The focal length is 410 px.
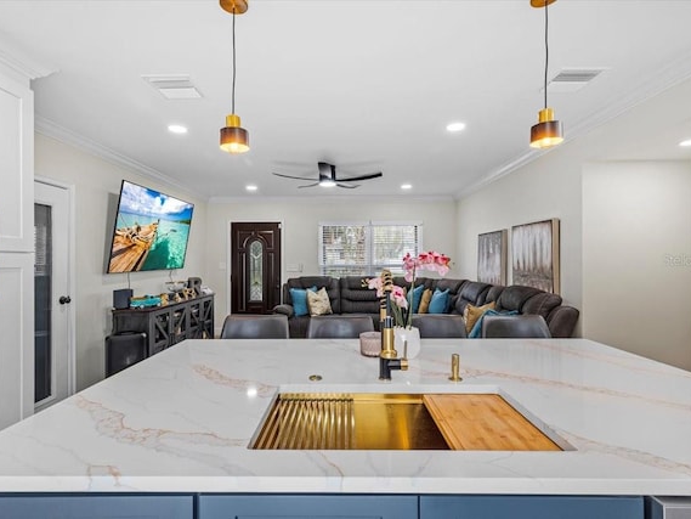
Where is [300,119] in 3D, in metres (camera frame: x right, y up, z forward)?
(-0.36, 1.10, 3.23)

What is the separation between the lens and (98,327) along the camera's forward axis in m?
3.99

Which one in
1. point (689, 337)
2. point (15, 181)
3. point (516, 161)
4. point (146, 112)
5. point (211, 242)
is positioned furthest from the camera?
point (211, 242)

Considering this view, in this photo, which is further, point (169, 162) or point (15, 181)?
point (169, 162)

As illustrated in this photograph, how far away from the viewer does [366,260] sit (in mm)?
7086

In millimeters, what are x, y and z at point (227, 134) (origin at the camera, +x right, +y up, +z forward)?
(-509, 540, 1760)

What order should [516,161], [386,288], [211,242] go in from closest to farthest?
[386,288] → [516,161] → [211,242]

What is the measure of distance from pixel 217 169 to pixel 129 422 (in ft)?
14.0

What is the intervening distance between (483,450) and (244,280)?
21.2ft

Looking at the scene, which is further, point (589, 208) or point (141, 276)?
point (141, 276)

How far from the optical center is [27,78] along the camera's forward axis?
2.22 meters

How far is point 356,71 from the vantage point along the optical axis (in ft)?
7.95

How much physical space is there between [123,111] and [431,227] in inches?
206

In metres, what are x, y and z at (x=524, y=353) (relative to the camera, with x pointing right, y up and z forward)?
(0.81, -0.42, 1.89)

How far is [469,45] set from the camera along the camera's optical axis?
2.16 metres

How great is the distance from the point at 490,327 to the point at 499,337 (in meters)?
0.08

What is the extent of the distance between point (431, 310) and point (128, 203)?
4.06m

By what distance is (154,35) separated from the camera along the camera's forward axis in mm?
2015

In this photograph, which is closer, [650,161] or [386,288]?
[386,288]

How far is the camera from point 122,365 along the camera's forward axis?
3826 mm

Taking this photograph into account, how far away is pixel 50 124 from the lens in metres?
3.23

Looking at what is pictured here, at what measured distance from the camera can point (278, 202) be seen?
23.3ft

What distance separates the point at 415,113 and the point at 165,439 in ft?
9.26
